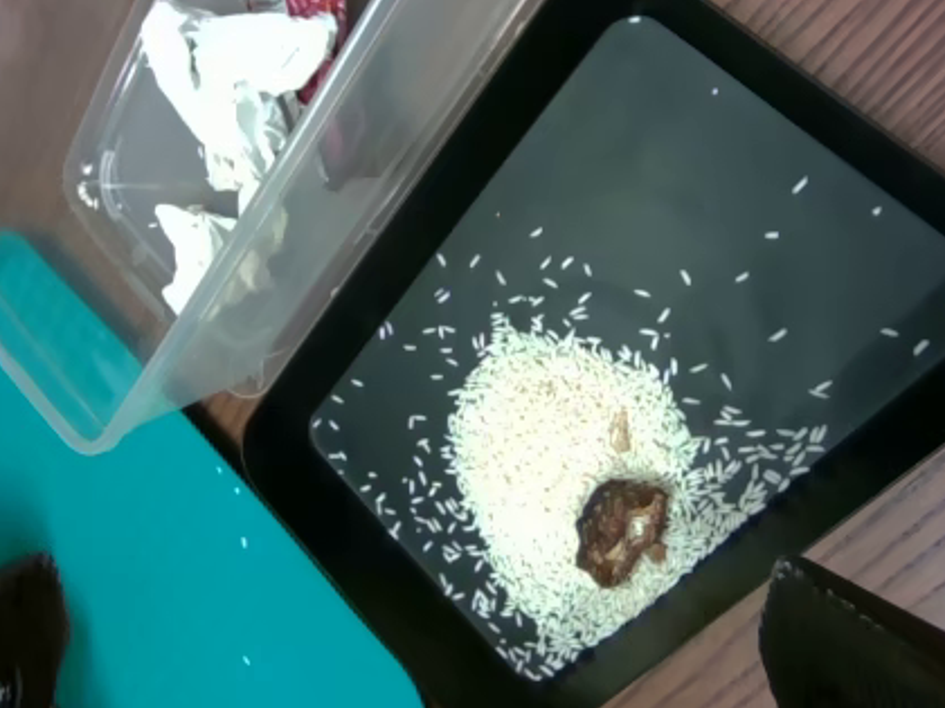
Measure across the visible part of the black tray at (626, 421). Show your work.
Real size: about 29.2 cm
Edge pixels: (430, 694), (851, 110)
Apparent size = sqrt((851 - 430)^2 + (694 - 110)^2) = 720 px
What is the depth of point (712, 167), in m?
0.27
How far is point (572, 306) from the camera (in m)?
0.30
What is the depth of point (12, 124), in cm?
37.3
